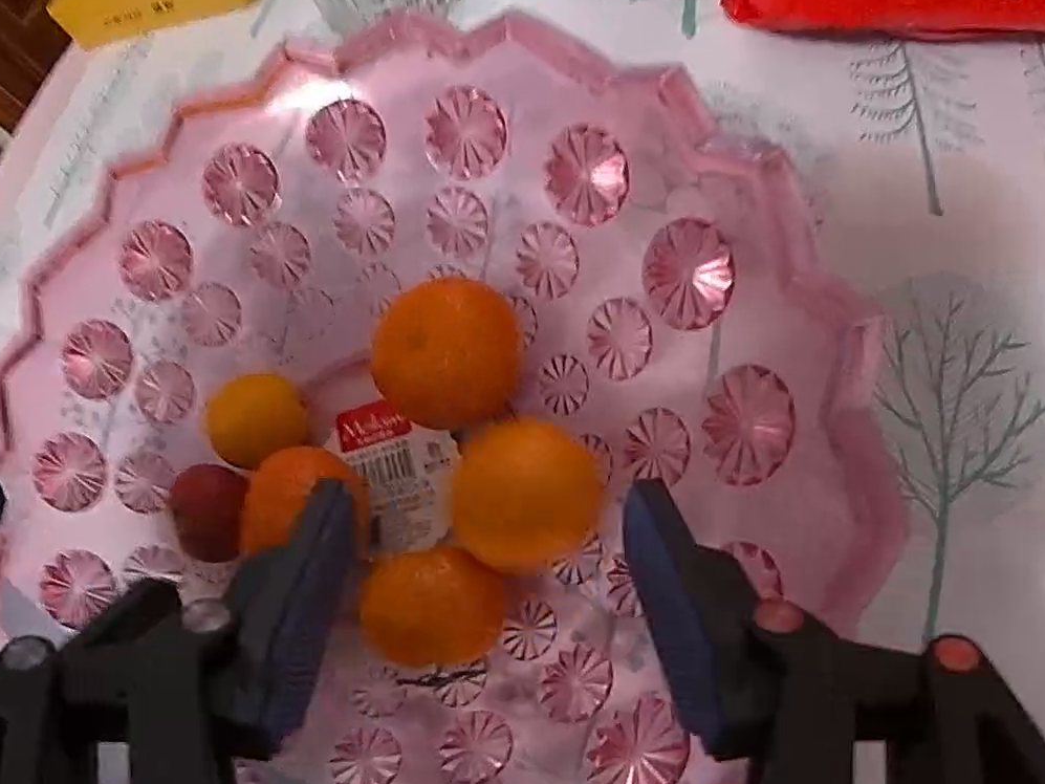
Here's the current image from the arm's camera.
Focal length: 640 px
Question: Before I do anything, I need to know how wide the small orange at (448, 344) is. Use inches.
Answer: About 1.7 inches

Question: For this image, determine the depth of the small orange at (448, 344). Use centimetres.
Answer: About 17.8 centimetres

